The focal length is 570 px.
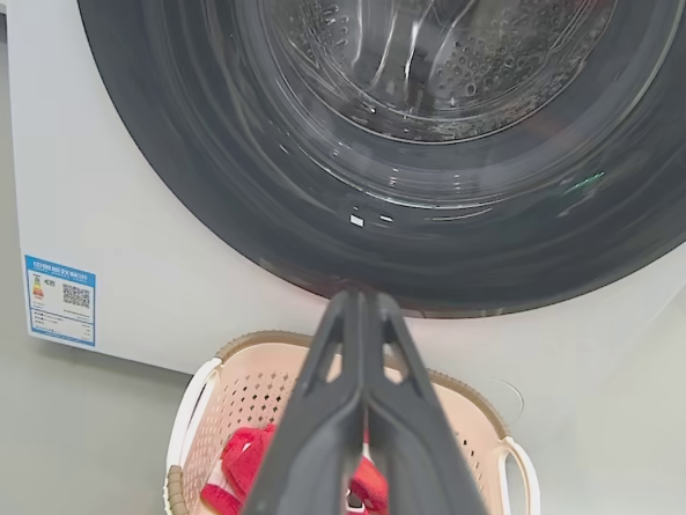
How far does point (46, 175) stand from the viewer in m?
0.443

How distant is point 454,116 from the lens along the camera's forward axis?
420mm

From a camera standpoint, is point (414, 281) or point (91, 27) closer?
point (91, 27)

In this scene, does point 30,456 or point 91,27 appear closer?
point 91,27

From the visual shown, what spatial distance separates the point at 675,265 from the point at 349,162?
0.284m

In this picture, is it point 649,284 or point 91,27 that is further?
point 649,284

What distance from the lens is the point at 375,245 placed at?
42.6cm

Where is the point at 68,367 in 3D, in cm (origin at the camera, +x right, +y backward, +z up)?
(-27.2, -56.8, -11.0)

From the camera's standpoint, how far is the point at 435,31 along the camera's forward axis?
38.6 centimetres

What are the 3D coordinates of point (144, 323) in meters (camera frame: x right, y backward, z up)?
(-0.186, -0.535, -0.062)

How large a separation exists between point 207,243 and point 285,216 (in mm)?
95

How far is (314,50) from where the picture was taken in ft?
1.290

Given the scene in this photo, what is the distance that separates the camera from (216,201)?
0.399 meters

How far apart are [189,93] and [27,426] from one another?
0.352 meters

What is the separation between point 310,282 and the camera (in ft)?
1.494

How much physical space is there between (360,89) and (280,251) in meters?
0.134

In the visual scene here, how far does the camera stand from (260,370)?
1.707ft

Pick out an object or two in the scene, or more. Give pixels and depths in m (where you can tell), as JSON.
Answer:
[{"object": "basket", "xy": [510, 498]}, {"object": "door", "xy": [469, 35], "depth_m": 0.386}]
